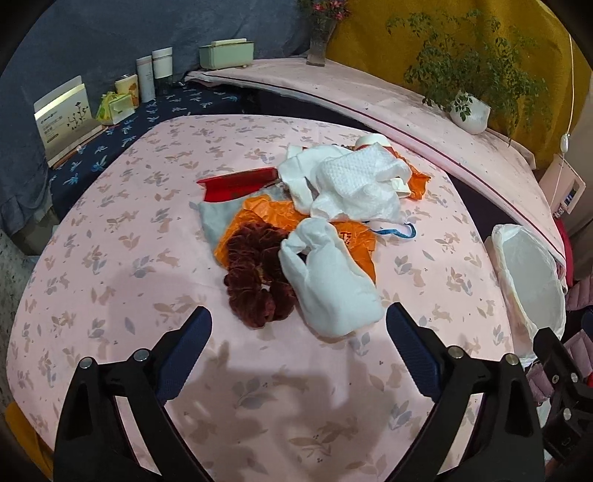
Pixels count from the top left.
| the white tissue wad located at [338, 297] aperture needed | 5.4 cm |
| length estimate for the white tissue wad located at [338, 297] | 9.5 cm |
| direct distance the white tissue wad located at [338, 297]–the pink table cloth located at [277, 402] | 9.5 cm |
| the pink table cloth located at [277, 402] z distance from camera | 14.1 cm |
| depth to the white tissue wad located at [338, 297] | 15.9 cm |
